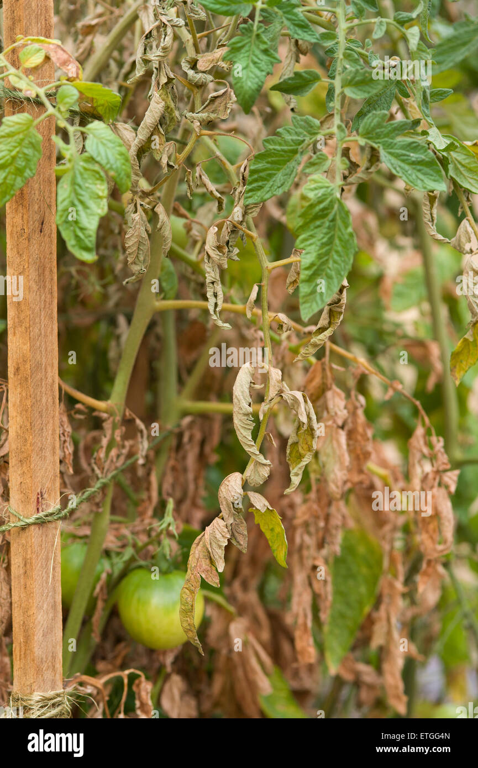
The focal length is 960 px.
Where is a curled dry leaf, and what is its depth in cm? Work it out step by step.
Position in the image: (247, 424)
Edges: (240, 368), (257, 484)
Apparent span = sqrt((257 - 240)^2 + (484 - 368)^2) = 117 px
True span ≈ 5.9 cm
Distance = focal length * true span / apparent span = 960 * 5.9 / 117 = 48.4 cm
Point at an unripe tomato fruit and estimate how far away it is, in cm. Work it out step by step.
Position in the image: (155, 608)
Edges: (131, 571), (180, 644)
Apparent span = sqrt((180 - 131)^2 + (644 - 571)^2) = 88 px
True span ≈ 5.6 cm
Distance = focal length * true span / apparent span = 960 * 5.6 / 88 = 61.1 cm
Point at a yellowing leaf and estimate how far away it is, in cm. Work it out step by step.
Position in the image: (269, 526)
Edges: (253, 490), (287, 566)
Apparent span = sqrt((287 - 253)^2 + (566 - 490)^2) = 83 px
True span ≈ 4.3 cm
Distance = focal length * true span / apparent span = 960 * 4.3 / 83 = 49.7 cm
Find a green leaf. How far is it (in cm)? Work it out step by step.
Position in the image: (351, 591)
Edges: (332, 673), (365, 533)
Apparent span = sqrt((365 - 332)^2 + (673 - 533)^2) = 144 px
True span ≈ 11.3 cm
Distance = focal length * true span / apparent span = 960 * 11.3 / 144 = 75.3 cm
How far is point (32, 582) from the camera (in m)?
0.530
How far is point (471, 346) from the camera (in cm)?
51.5
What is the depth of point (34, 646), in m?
0.529
